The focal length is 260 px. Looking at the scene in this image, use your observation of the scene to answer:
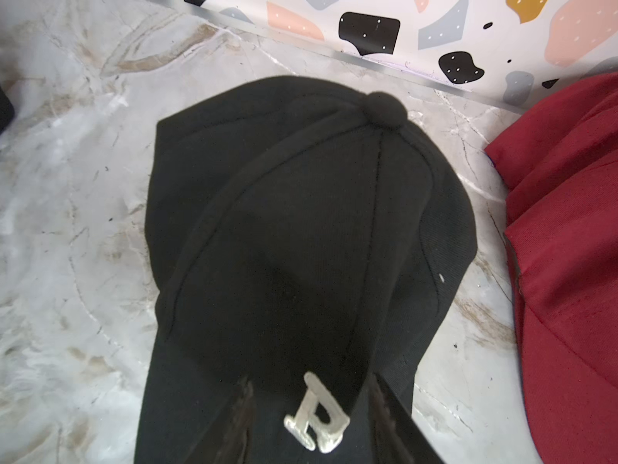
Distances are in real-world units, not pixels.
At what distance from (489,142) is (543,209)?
102 mm

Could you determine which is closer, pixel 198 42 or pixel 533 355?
pixel 533 355

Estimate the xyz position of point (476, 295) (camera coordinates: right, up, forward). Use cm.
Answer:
(12.9, -4.6, 19.7)

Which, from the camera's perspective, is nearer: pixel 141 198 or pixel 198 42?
pixel 141 198

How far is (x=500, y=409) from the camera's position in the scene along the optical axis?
178mm

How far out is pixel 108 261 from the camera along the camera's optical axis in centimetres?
15.9

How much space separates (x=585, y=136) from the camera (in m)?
0.175

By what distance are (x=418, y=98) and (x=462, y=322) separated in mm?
186

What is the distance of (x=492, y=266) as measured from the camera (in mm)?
206

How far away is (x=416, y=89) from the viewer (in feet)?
0.804

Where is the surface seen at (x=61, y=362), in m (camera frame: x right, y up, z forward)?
(-0.137, -0.068, 0.141)

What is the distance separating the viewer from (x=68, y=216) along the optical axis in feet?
0.534

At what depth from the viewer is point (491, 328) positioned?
0.193m

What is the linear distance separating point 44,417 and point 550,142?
360mm

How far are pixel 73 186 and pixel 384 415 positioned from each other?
0.213 metres

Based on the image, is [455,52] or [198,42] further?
[455,52]

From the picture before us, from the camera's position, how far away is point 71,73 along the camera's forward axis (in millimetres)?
190
